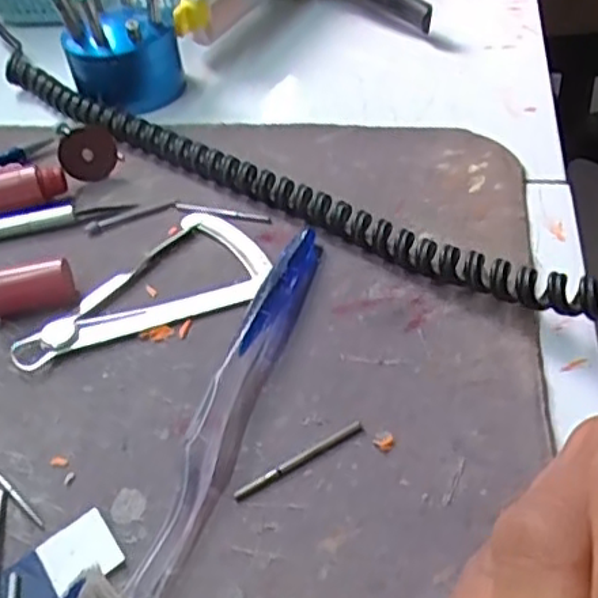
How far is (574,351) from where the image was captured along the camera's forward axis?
0.26 metres

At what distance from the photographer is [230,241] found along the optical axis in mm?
312

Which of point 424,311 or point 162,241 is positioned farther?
point 162,241

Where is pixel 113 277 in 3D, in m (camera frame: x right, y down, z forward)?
(-0.073, -0.008, 0.300)

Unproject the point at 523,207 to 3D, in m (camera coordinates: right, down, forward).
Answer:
(0.094, -0.038, 0.310)

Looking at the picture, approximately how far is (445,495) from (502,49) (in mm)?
289

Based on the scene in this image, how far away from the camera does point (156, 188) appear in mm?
347

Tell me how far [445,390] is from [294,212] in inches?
4.29

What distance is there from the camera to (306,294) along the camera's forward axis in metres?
0.29

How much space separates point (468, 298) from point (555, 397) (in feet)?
0.16

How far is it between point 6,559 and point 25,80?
288mm

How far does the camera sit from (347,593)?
20.3 centimetres

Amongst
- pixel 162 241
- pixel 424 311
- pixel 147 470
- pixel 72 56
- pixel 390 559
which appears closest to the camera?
pixel 390 559

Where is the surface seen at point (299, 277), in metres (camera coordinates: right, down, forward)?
(0.000, -0.008, 0.285)

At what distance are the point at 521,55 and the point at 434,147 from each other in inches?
4.65

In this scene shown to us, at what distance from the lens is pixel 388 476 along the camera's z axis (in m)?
0.23

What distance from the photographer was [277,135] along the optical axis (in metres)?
0.36

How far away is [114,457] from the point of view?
0.798 feet

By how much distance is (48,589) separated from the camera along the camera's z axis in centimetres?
21.3

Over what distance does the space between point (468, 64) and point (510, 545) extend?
34.6 cm

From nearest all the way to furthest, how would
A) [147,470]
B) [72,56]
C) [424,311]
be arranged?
[147,470] → [424,311] → [72,56]

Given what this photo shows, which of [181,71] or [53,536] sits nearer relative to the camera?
[53,536]

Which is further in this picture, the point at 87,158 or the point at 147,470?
the point at 87,158
